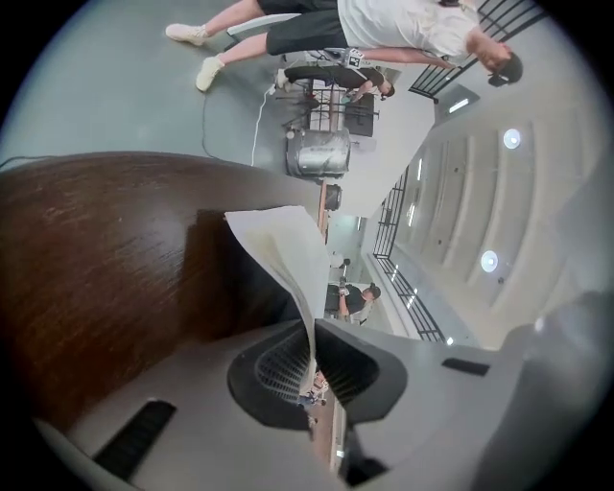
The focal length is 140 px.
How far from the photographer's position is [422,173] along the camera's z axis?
6180 mm

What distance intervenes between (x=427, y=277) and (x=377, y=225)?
2.997m

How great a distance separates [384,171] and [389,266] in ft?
12.117

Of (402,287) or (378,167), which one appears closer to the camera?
(378,167)

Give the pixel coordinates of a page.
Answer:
[287, 254]

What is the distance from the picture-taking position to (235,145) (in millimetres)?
990

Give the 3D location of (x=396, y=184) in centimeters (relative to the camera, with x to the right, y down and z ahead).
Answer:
(335.2, -239.8, 488.2)

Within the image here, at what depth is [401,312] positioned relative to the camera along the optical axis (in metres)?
2.709

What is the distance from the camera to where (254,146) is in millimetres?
1275

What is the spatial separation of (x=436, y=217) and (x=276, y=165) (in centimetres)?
719.8

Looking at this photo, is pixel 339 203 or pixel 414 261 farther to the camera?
pixel 414 261

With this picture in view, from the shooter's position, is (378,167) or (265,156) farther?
(378,167)

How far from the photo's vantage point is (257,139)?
1.292 metres

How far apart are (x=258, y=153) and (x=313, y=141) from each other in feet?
3.766

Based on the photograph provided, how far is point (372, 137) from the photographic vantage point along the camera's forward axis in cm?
304.6

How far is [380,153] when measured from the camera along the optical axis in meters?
3.200

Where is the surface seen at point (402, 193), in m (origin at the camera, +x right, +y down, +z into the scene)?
(3.611, -2.084, 4.929)

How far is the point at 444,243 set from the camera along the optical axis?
475.8 centimetres
